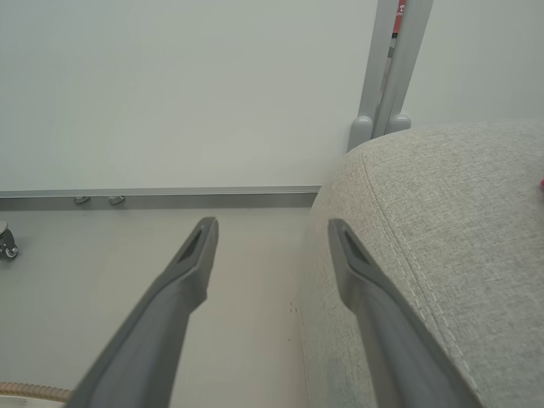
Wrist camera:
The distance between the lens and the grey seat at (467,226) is 15.4 centimetres.
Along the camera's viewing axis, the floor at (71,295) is 48.9 centimetres out.
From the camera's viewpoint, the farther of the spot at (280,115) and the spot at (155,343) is the spot at (280,115).
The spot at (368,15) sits 40.3 centimetres from the camera.
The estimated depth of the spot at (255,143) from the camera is 53.4 centimetres.
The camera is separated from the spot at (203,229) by 10.1 centimetres.
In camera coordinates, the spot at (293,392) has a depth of 37.9 centimetres.
